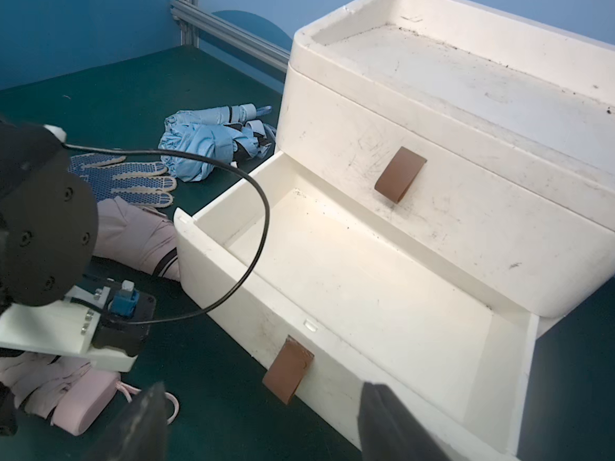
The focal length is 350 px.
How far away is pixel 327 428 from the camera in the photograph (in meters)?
0.343

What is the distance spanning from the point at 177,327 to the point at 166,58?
69.7 cm

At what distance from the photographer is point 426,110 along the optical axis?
0.256 meters

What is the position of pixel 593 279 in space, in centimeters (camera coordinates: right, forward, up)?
(17.9, 25.7, -2.9)

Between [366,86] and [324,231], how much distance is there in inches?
5.84

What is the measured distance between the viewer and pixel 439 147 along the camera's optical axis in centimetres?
26.1

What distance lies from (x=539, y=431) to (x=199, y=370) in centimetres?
34.4

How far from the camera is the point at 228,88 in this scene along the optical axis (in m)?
0.769

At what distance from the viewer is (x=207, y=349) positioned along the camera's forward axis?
14.22 inches

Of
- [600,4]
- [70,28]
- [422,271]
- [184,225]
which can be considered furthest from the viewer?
[70,28]

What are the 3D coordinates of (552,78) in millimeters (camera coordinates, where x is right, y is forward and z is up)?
(227, 367, 135)

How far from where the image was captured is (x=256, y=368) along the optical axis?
362 millimetres

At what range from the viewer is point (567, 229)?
24.2cm

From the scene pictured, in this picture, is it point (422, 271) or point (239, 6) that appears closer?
point (422, 271)

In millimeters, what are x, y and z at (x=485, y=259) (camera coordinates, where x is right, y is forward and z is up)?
(127, 282, -19)

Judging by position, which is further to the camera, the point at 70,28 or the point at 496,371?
the point at 70,28

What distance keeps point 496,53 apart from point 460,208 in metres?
0.206

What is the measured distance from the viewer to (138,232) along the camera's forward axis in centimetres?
39.4

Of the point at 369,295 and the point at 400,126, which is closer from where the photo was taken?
the point at 400,126

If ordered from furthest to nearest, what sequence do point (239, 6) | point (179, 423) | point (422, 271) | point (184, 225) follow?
point (239, 6) → point (422, 271) → point (179, 423) → point (184, 225)

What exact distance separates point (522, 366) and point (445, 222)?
10.1 centimetres

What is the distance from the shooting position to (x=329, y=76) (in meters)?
0.285

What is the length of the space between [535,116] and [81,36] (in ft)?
2.605
